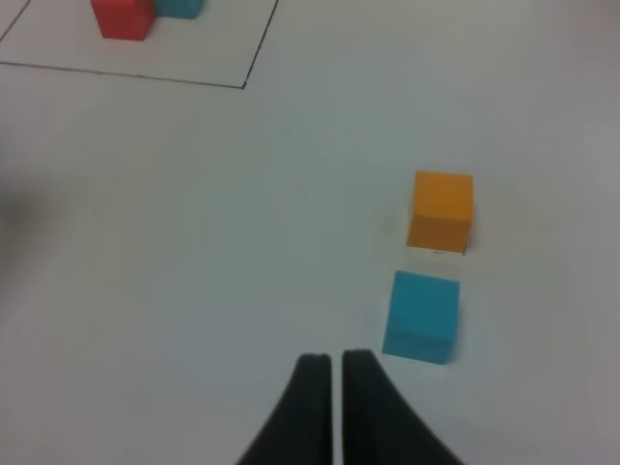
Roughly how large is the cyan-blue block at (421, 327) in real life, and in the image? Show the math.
Actual size ≈ 5.2 cm
Endpoints: (416, 358), (430, 277)
Size in the image = sqrt((430 - 416)^2 + (358 - 277)^2) = 82 px
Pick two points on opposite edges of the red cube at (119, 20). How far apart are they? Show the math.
Actual size ≈ 5.0 cm
Endpoints: (97, 20), (153, 20)
Size in the image = 153 - 97 = 56 px
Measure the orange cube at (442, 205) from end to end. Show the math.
Actual size ≈ 5.4 cm
Endpoints: (437, 249), (447, 173)
Size in the image = sqrt((447 - 437)^2 + (249 - 173)^2) = 77 px
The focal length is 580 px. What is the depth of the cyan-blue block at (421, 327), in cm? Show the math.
Distance from the camera = focal length * actual size / size in the image = 580 * 5.2 / 82 = 36.8 cm
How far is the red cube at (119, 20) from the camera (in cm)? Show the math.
Distance from the camera = focal length * actual size / size in the image = 580 * 5.0 / 56 = 51.8 cm
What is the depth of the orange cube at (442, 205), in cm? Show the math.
Distance from the camera = focal length * actual size / size in the image = 580 * 5.4 / 77 = 40.7 cm
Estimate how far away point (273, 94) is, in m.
0.52
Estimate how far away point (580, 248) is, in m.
0.42
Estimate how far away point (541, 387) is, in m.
0.36
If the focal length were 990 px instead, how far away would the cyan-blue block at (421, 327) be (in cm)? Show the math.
Distance from the camera = focal length * actual size / size in the image = 990 * 5.2 / 82 = 62.8 cm
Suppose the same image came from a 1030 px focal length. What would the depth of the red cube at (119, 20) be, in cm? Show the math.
Distance from the camera = focal length * actual size / size in the image = 1030 * 5.0 / 56 = 92.0 cm
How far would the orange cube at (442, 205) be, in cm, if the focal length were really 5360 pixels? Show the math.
Distance from the camera = focal length * actual size / size in the image = 5360 * 5.4 / 77 = 375.9 cm
